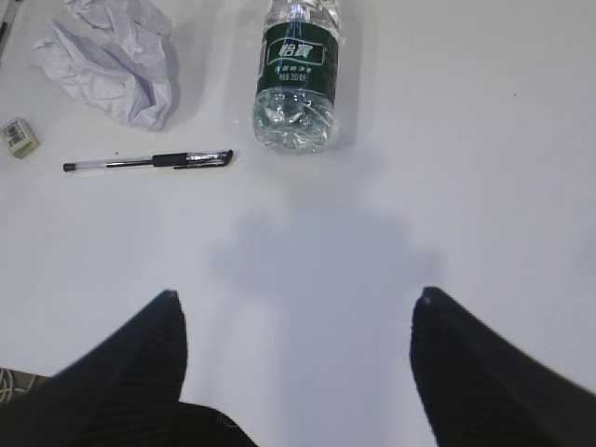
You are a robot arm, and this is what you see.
[INFO] closer: point (467, 363) or point (371, 143): point (467, 363)
[INFO] Euclidean point (463, 179)–point (313, 86): 130 mm
[INFO] range to point (22, 368): 363 mm
[INFO] camera depth of point (463, 179): 339 mm
[INFO] point (313, 86) or point (55, 209) farther away: point (55, 209)
[INFO] camera-to-point (6, 251) distance: 395 mm
